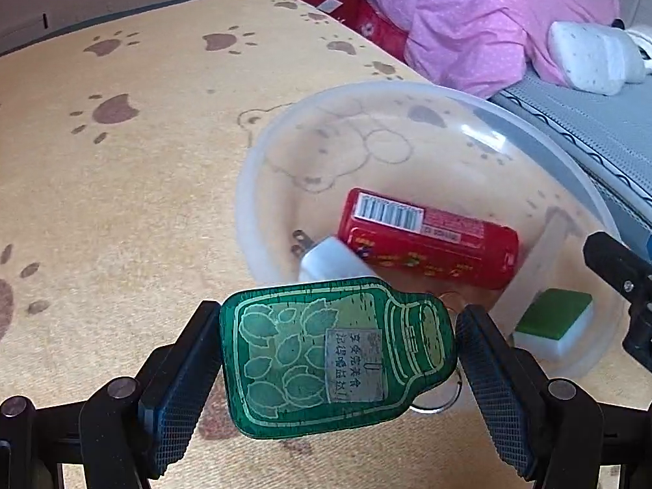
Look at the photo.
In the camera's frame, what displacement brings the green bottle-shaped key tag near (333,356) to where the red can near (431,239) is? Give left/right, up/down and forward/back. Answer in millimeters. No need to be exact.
right: 44, up: 22, forward: 87
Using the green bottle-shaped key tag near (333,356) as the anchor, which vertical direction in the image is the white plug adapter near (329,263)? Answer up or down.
up
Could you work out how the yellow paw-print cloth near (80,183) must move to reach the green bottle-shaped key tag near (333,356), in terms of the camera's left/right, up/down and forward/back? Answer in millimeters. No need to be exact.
right: 166, down: 51, back: 124
